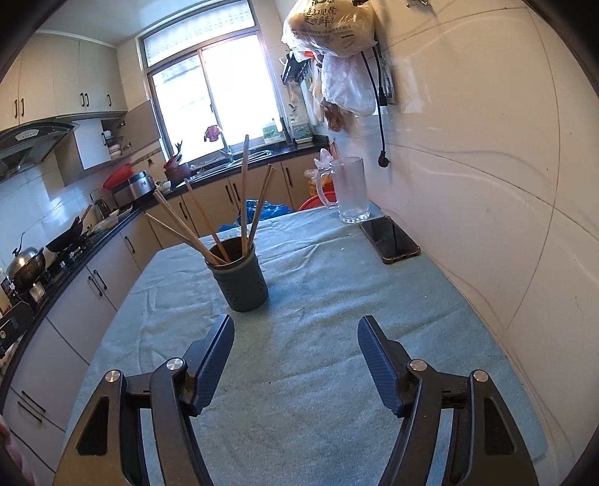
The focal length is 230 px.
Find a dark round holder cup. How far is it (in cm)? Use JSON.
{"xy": [242, 284], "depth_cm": 33.6}
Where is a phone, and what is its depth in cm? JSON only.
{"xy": [392, 243], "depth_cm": 41.8}
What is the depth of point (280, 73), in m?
1.481
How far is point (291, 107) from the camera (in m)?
1.563
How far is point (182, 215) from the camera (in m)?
1.501
